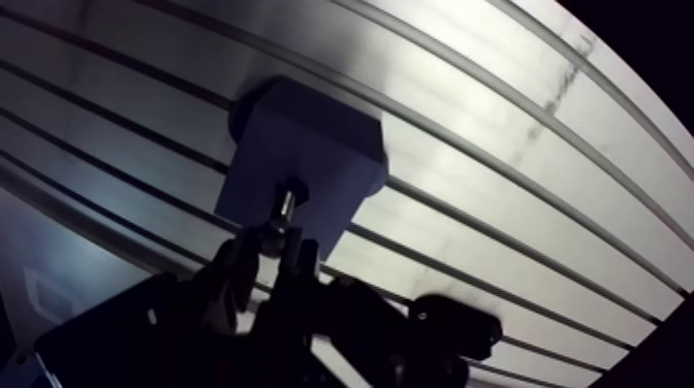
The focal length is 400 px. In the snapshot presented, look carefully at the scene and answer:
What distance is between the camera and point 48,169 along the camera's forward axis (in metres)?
0.30

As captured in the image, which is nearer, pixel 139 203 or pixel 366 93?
pixel 366 93

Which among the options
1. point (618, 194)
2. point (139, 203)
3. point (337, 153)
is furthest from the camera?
point (139, 203)

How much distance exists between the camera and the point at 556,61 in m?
0.23

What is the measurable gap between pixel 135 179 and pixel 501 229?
0.31 m

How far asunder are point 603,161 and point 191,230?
35.1cm

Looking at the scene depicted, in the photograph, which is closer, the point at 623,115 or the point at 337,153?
the point at 337,153

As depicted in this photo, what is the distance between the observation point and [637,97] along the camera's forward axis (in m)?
0.23

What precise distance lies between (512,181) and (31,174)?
1.466 feet

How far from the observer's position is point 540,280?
0.33 meters

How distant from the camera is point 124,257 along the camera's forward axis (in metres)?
0.34

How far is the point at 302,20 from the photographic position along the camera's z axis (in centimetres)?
23.1

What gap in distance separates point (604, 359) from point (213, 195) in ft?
1.59

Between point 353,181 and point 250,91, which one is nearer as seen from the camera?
point 353,181

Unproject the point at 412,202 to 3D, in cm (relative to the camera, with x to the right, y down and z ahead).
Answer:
(5.2, -0.1, 29.5)

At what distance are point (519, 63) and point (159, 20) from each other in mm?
248

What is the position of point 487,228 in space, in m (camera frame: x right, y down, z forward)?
(0.119, 0.020, 0.309)

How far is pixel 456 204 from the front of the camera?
293mm

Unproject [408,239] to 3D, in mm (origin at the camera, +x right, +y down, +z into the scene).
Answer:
(52, 28, 312)

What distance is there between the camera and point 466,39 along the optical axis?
0.23 metres

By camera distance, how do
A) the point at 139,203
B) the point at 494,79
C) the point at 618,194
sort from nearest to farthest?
the point at 494,79
the point at 618,194
the point at 139,203

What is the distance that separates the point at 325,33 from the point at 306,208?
0.11 meters

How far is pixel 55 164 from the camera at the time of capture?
30.0 centimetres
